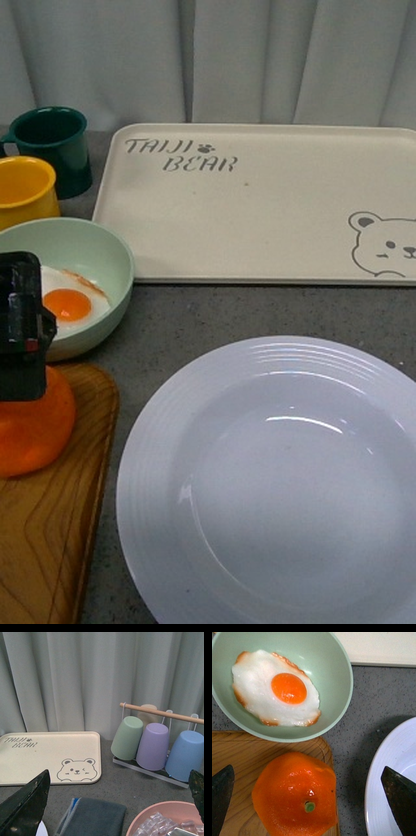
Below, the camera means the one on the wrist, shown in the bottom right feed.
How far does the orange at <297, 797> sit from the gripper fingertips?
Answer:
~3 cm
